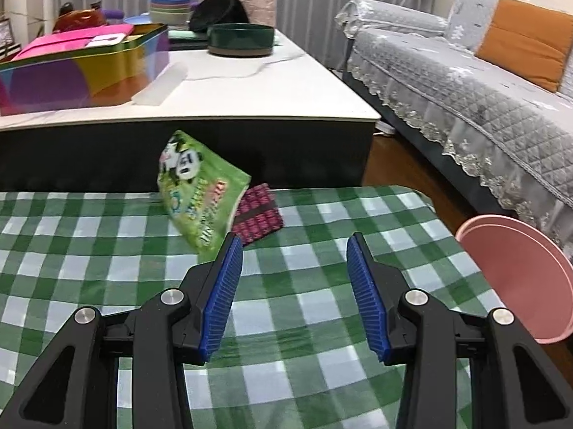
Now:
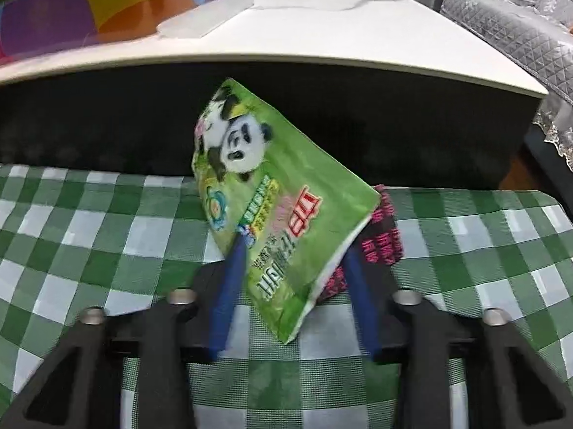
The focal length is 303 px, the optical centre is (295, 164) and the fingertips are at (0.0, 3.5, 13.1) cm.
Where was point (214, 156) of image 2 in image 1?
[173, 173]
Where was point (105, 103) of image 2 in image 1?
[100, 145]
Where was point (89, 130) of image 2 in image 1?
[86, 163]
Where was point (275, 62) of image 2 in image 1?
[204, 120]
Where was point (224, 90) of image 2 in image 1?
[176, 136]
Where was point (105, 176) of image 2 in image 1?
[97, 195]
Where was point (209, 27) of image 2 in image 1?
[162, 97]
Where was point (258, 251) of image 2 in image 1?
[199, 219]
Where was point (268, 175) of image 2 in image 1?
[202, 178]
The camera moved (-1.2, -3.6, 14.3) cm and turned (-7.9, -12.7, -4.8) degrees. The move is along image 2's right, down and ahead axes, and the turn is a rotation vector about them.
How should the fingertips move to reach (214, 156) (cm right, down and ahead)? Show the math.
Match in image 1: (173, 173)
Lens distortion: too large to triangulate
Depth by eye ≈ 16.5 cm
Right of the camera = (x - centre x) * depth / focal length = (214 - 295) * 16.5 / 303 = -4.4 cm
Down from the camera = (y - centre y) * depth / focal length = (156 - 164) * 16.5 / 303 = -0.4 cm
Offset = (right, down, depth) - fingertips = (-4.4, -0.4, 16.5) - (0.0, 3.5, 13.1) = (-4.4, -3.9, 3.4) cm
Between the fingers? no
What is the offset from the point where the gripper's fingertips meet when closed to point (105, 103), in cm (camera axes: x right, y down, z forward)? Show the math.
Match in image 1: (100, 145)
Lens distortion: too large to triangulate
Depth by eye ≈ 18.1 cm
Right of the camera ≈ -13.5 cm
Down from the camera ≈ -4.3 cm
Offset = (right, down, depth) - fingertips = (-13.5, -4.3, 18.1) - (0.0, 3.5, 13.1) = (-13.5, -7.8, 5.0) cm
Between the fingers? no
